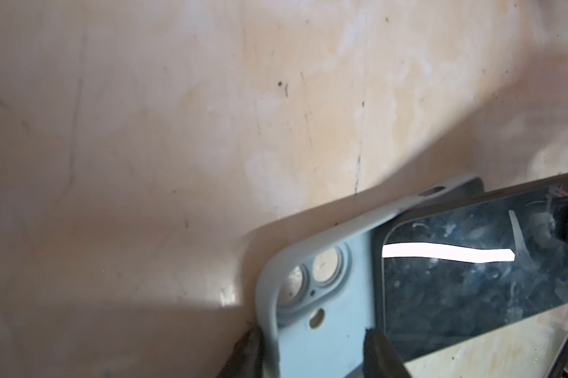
- How far must I translate sideways so my jaws align with the phone near <475, 284>?
A. left 7.6 centimetres B. right 7.6 centimetres
- B
- How big is the sideways gap from the hand to the case near <337, 329>, and which way?
- Right 1.0 centimetres.
- What's the range from the camera to the phone near <475, 284>?
A. 13.4 centimetres B. 6.4 centimetres C. 28.4 centimetres D. 60.1 centimetres
- A
- How far does the hand have to reach forward to get level with the case near <337, 329>?
- 1.9 centimetres.
